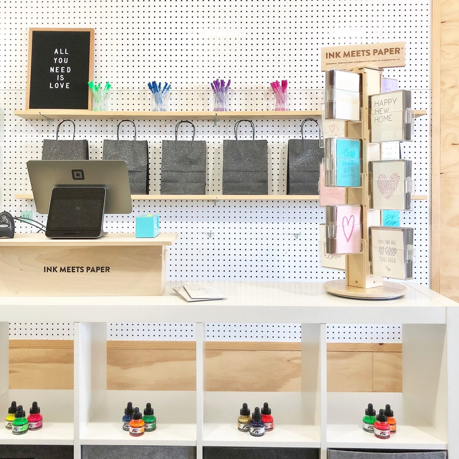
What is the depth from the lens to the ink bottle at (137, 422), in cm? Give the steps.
Edges: (136, 407), (136, 436)
Physical span across the line of sight: about 9.6 cm
Span in pixels = 436 - 407 = 29 px
Focal length: about 440 px
Distance = focal length * physical span / span in pixels = 440 * 9.6 / 29 = 145.7 cm
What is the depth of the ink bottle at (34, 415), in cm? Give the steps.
Edges: (33, 401), (36, 430)
Physical span across the line of sight: about 9.6 cm
Span in pixels = sqrt((36 - 33)^2 + (430 - 401)^2) = 29 px
Distance = focal length * physical span / span in pixels = 440 * 9.6 / 29 = 145.7 cm
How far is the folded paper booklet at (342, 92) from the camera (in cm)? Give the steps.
Edges: (342, 71), (342, 119)
Physical span across the line of sight: about 16.3 cm
Span in pixels = 119 - 71 = 48 px
Distance = focal length * physical span / span in pixels = 440 * 16.3 / 48 = 149.4 cm
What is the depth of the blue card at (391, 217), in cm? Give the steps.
Edges: (381, 218), (399, 218)
Physical span across the line of sight: about 6.8 cm
Span in pixels = 399 - 381 = 18 px
Distance = focal length * physical span / span in pixels = 440 * 6.8 / 18 = 166.2 cm
